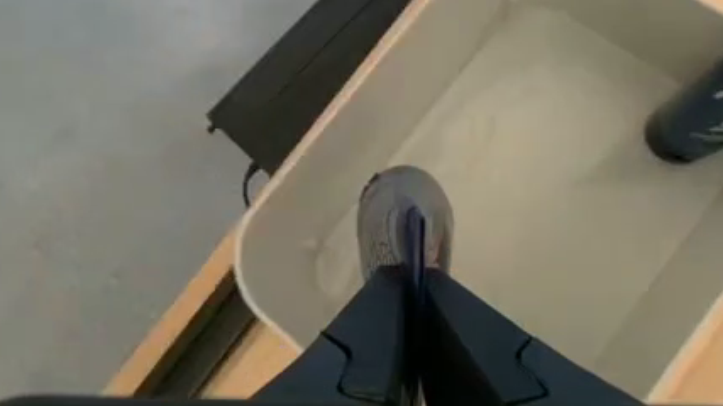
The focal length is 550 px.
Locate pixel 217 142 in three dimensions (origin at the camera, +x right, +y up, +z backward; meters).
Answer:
(-0.307, 0.128, -1.160)

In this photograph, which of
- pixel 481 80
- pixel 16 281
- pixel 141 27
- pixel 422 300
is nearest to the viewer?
pixel 422 300

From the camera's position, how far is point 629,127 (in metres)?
0.247

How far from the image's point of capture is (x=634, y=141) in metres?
0.246

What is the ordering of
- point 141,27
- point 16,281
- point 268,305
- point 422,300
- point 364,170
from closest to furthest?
1. point 422,300
2. point 268,305
3. point 364,170
4. point 16,281
5. point 141,27

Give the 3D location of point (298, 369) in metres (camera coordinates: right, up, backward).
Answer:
(-0.007, -0.020, -0.065)

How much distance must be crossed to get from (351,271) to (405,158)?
0.058 metres

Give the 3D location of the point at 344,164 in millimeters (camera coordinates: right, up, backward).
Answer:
(-7, 15, -211)

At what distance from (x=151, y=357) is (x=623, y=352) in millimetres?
199

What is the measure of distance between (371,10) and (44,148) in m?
0.915

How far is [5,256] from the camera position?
116.7 centimetres

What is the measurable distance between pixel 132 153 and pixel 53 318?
382 millimetres

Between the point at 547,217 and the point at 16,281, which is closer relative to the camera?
the point at 547,217

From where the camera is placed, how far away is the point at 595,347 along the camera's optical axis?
0.232m

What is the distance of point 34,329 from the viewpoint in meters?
1.128

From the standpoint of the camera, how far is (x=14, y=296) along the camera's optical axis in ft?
3.761

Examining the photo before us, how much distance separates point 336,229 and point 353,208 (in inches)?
0.48

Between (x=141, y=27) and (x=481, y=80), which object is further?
(x=141, y=27)

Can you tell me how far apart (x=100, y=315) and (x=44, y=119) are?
0.470 metres

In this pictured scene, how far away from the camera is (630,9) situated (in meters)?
0.231

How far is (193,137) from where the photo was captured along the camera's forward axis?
1169 mm

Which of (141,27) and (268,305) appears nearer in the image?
(268,305)

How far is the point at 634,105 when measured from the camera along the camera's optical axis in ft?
0.816
